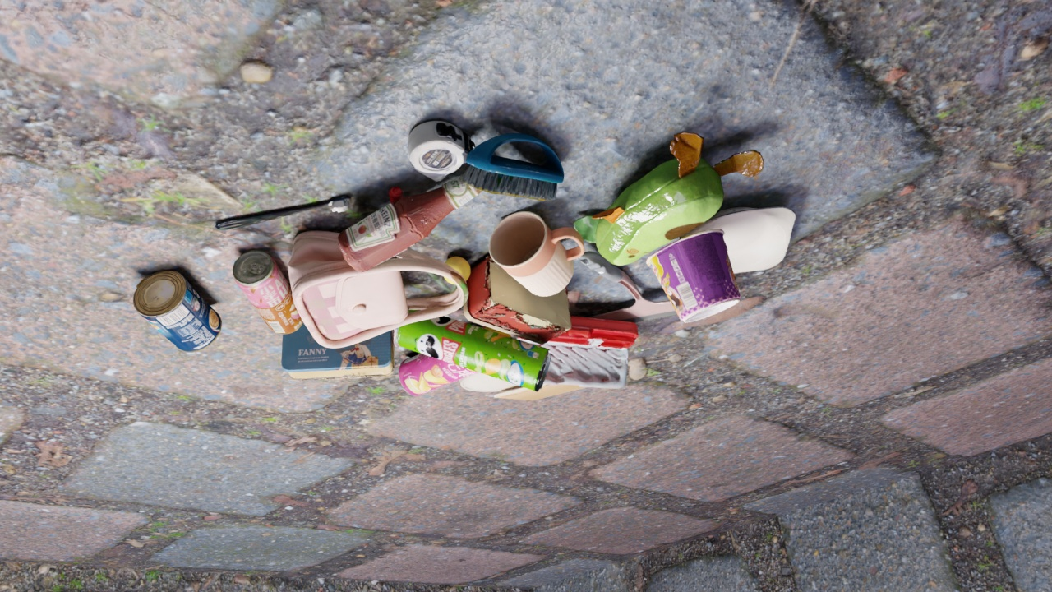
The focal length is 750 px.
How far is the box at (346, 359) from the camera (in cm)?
119.3
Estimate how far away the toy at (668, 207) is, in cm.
95.3
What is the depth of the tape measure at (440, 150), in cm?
86.2
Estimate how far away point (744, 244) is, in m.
1.073
